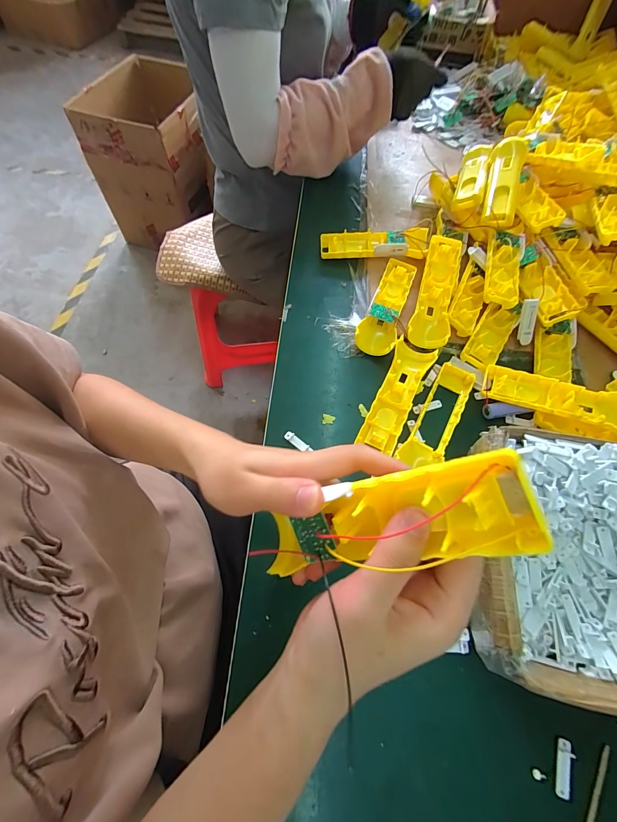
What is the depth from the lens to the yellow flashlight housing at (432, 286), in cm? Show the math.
Edge pixels: (451, 238), (423, 349)
Actual span across the view ≈ 15.4 cm
Span in the image = sqrt((451 - 423)^2 + (349 - 238)^2) = 114 px
Focal length ≈ 340 px
Distance = focal length * actual span / span in the image = 340 * 15.4 / 114 = 45.9 cm
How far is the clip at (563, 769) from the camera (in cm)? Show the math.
Edge pixels: (566, 739), (563, 800)
Actual span across the view ≈ 5.0 cm
Span in the image = sqrt((566 - 563)^2 + (800 - 739)^2) = 61 px
Distance = focal length * actual span / span in the image = 340 * 5.0 / 61 = 27.9 cm
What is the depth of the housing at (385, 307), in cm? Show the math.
Edge pixels: (402, 261), (368, 355)
Actual span across the view ≈ 13.6 cm
Span in the image = sqrt((402 - 368)^2 + (355 - 261)^2) = 100 px
Distance = focal length * actual span / span in the image = 340 * 13.6 / 100 = 46.2 cm
